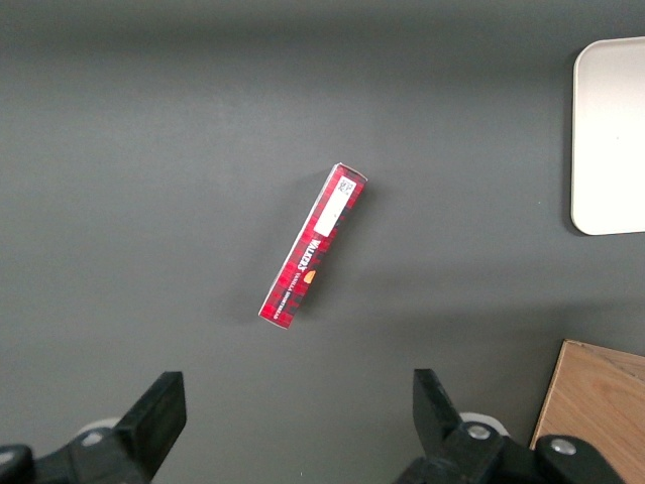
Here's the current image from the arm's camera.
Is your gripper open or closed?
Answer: My gripper is open, with its two fingers spread wide apart.
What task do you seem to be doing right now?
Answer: I seem to be reaching toward a small packet on a grey surface, probably to pick it up.
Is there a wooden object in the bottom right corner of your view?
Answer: Yes, part of a wooden object is visible there.
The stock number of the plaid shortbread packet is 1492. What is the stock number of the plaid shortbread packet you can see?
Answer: Its stock number is 1492.
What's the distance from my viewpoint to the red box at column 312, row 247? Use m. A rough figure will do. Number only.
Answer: 0.48
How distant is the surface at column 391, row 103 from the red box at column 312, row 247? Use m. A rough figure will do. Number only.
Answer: 0.23
